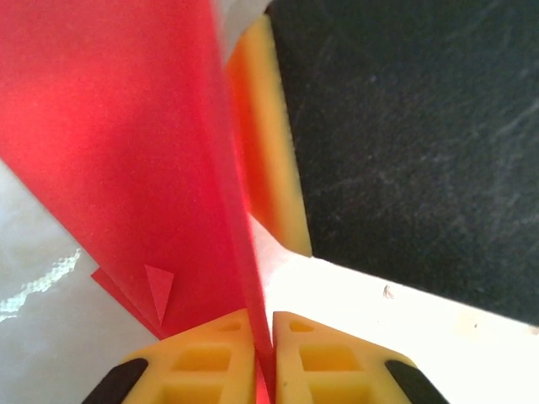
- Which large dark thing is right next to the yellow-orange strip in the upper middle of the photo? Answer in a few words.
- A black, scuffed flat surface
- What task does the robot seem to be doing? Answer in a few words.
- Folding or moving red paper
- How far back from the lens is the paper near column 126, row 126?
- 89 mm.
- Horizontal and vertical move so the jaws point at the paper near column 126, row 126?
- Left: 38 mm and up: 52 mm.
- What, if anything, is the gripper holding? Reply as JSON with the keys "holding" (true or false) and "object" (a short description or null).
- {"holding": true, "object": "red sheet of paper or card"}
